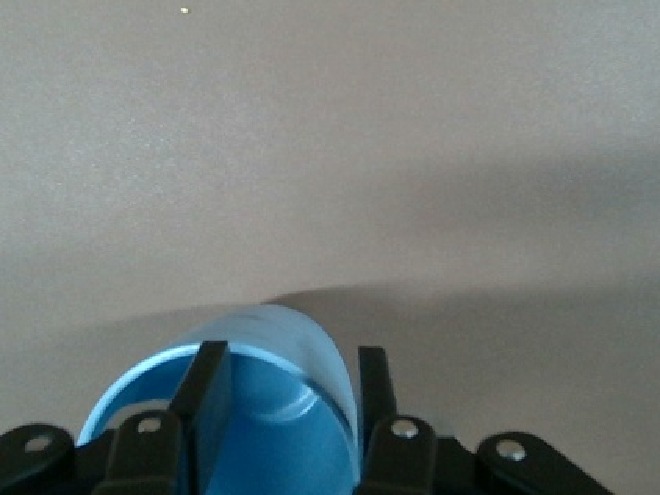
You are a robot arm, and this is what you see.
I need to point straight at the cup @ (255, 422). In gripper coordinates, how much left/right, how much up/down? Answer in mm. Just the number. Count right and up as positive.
(-22, -51)
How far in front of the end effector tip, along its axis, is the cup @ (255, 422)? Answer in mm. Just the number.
91
